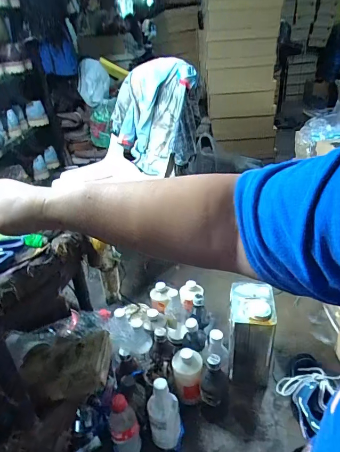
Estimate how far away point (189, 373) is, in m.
0.809
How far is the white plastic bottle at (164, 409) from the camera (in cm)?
74.7
